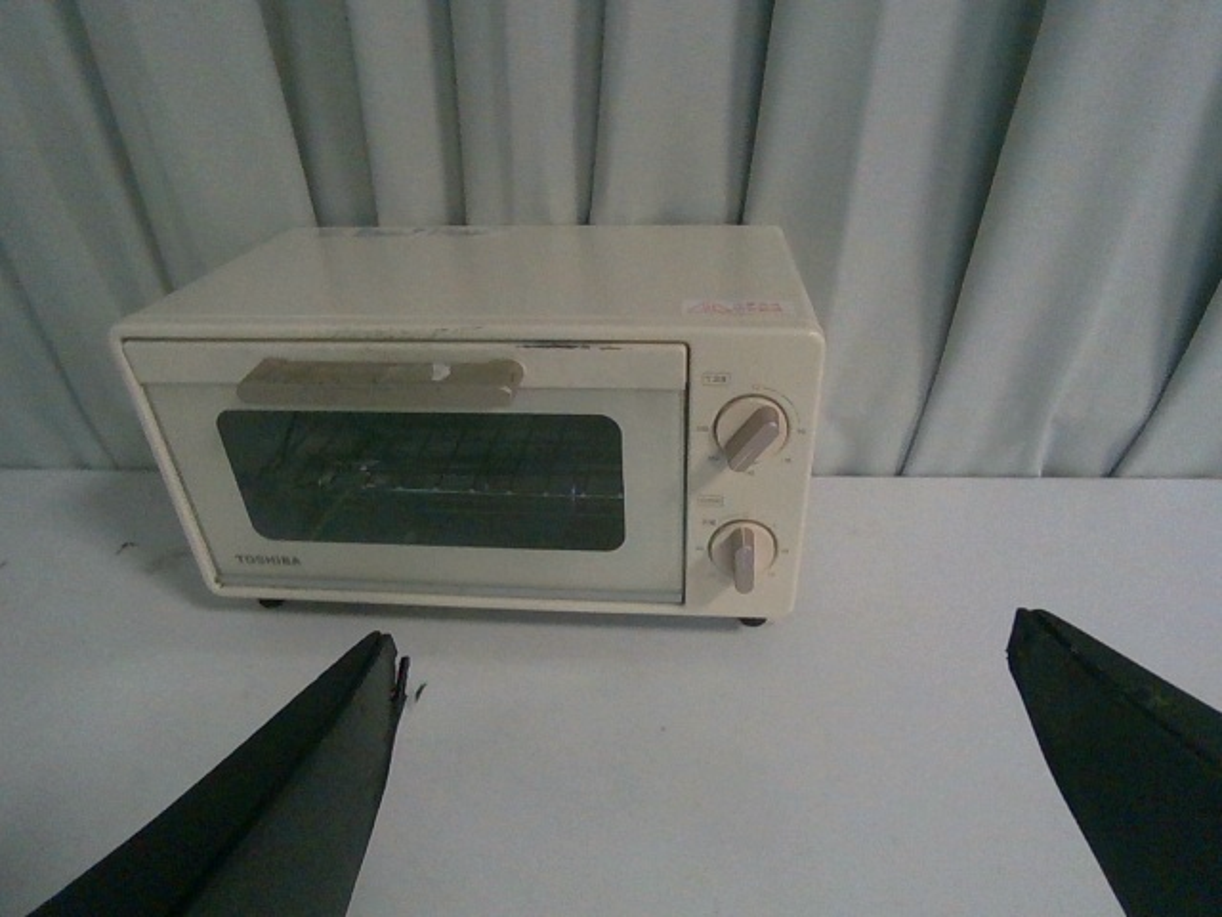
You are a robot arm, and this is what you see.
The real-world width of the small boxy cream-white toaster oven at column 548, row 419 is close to 25 cm.
